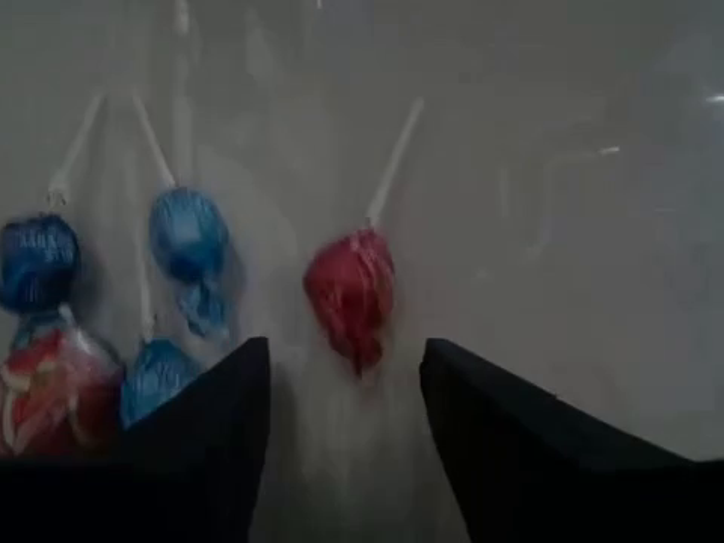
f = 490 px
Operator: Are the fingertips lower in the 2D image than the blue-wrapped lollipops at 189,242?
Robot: yes
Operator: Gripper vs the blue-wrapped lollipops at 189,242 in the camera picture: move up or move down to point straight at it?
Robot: up
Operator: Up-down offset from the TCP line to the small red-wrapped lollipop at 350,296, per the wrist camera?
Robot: up 15 millimetres
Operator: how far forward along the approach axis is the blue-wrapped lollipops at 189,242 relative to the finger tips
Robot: 14 millimetres
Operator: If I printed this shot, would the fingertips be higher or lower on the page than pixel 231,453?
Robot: higher
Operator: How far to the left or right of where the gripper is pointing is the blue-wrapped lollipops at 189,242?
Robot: left 38 millimetres
